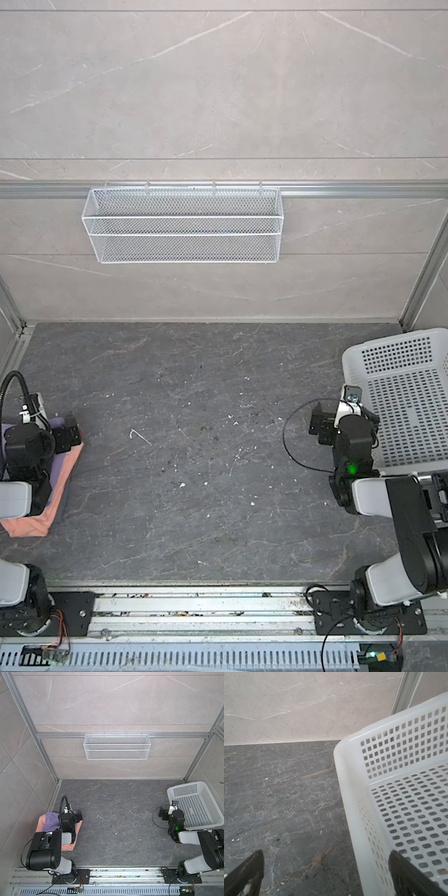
**The basket at pixel x=342, y=765: still ahead of the fingertips after they advance 19 centimetres in the direction they face?**
no

**Must the end effector translate rightward to align with the basket at pixel x=342, y=765?**
yes

**need the TCP aimed at the basket at pixel x=342, y=765, camera frame up or down?**
Up from the camera's view.

